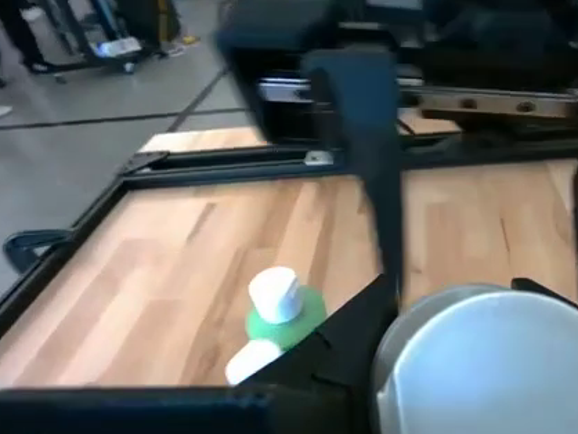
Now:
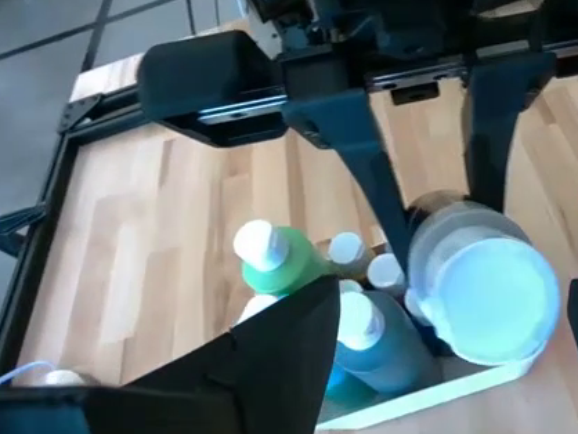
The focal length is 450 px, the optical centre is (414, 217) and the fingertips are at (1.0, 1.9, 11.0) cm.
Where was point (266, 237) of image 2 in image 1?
[286, 284]
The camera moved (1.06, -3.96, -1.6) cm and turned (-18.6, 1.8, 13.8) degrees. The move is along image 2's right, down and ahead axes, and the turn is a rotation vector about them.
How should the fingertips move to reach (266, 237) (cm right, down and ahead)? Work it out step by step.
In image 1: (286, 284)
Lens distortion: small
Corrected for the turn = (286, 284) rotated by (18.6, -1.8, -13.8) degrees = (274, 169)
Parallax in y = 169 - 237 = -68 px
Pixels from centre = 169 - 217 = -48 px
Depth = (focal length * move down - pixels from centre * move ahead) / parallax = (450 * (-3.96) - (-48) * (-1.6)) / (-68) = (-1782 - 76.8) / (-68) = -1858.8 / (-68) = 27.3 cm
Right of the camera = (x - centre x) * depth / focal length = (266 - 414) * 27.3 / 450 = -9.0 cm
Down from the camera = (y - centre y) * depth / focal length = (237 - 217) * 27.3 / 450 = 1.2 cm
From the fingertips = (right, down, depth) - fingertips = (-9.0, 1.2, 27.3) - (1.0, 1.9, 11.0) = (-10.0, -0.7, 16.3) cm
Between the fingers? no
